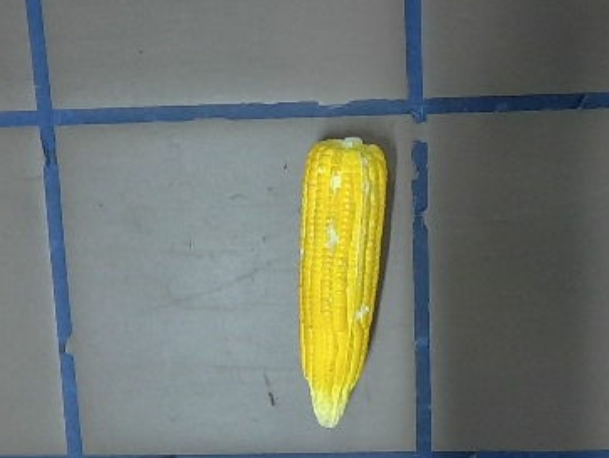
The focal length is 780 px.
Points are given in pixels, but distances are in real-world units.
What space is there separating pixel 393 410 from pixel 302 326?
9.7 centimetres

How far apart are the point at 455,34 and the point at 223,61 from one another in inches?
5.69

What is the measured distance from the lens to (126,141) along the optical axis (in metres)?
0.502

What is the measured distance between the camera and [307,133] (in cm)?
49.1

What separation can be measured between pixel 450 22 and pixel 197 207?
198mm

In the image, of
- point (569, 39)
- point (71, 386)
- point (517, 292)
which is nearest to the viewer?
point (569, 39)

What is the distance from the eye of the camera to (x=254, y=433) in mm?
535

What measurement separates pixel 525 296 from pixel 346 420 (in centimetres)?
14.6

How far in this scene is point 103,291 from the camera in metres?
0.523

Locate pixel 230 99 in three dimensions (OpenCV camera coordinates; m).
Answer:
(-0.046, -0.081, 0.490)

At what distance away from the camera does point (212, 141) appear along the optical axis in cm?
49.7

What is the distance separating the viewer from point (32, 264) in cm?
52.4

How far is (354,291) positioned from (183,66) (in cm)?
17.6

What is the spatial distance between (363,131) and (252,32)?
3.63 inches

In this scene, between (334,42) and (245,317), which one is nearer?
(334,42)

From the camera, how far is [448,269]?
1.642ft

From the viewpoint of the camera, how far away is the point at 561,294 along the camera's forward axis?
0.496 metres

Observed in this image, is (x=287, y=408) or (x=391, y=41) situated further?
(x=287, y=408)

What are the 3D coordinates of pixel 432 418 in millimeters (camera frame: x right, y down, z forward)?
(85, 126, 522)

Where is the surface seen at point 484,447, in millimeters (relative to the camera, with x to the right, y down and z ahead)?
(120, 146, 522)

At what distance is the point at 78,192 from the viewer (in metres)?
0.511

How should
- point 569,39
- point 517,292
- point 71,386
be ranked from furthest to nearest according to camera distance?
point 71,386
point 517,292
point 569,39
